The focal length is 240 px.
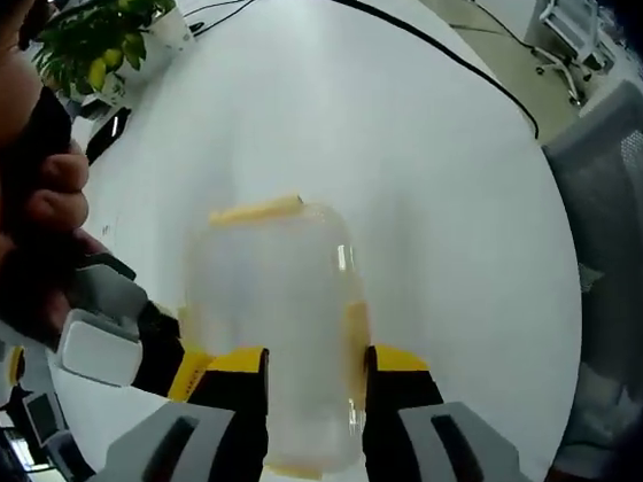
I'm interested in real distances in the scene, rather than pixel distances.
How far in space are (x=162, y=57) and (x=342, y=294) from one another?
1.819 ft

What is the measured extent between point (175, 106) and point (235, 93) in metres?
0.123

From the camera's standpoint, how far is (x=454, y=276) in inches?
6.96

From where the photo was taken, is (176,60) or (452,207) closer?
(452,207)

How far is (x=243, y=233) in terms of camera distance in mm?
218

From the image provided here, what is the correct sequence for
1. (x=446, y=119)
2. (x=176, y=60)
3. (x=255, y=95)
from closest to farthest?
1. (x=446, y=119)
2. (x=255, y=95)
3. (x=176, y=60)

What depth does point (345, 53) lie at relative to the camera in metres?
0.244

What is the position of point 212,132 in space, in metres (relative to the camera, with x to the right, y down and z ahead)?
(-0.131, -0.132, 0.254)

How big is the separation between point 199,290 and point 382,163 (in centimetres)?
21.4

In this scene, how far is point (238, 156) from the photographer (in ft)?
0.780

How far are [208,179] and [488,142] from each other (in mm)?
301

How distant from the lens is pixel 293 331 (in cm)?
19.4

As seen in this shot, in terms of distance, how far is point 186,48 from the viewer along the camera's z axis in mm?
328

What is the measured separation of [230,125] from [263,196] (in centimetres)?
11.2

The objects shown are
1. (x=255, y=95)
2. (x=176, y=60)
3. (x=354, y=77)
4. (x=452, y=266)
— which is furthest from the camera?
(x=176, y=60)

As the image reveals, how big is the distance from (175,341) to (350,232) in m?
0.153

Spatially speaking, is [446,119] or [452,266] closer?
[452,266]

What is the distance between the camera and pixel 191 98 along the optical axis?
0.282 m

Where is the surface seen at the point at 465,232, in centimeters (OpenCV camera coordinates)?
(12.3, -0.7, 18.1)

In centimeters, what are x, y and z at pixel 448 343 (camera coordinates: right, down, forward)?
(10.4, 8.4, 16.7)

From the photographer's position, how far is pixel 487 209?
18.0cm

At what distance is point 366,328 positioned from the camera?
0.182 metres

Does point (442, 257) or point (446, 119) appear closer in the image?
point (442, 257)
